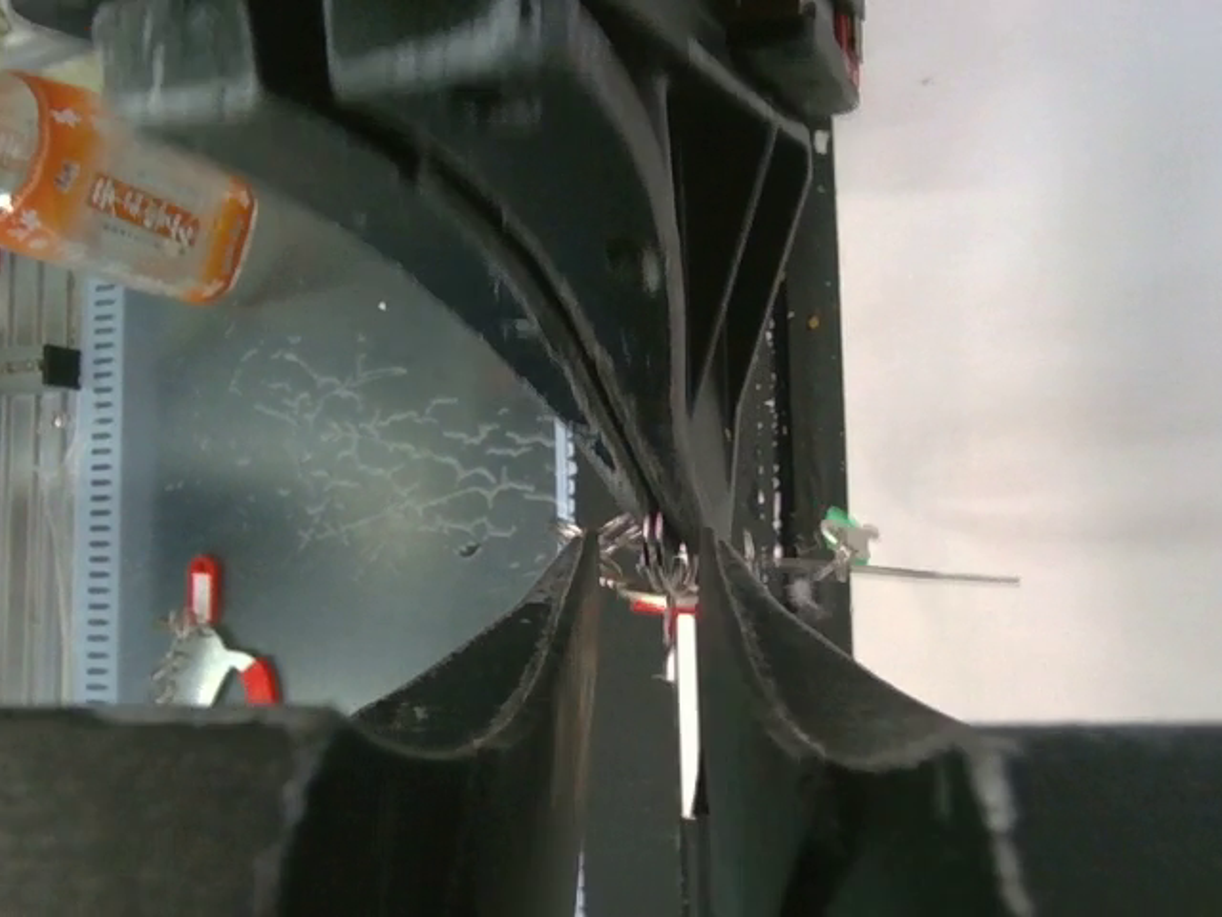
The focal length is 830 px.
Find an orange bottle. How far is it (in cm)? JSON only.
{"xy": [62, 190], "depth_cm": 42.5}
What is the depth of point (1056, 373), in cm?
41.3
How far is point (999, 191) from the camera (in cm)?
42.6
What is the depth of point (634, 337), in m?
0.115
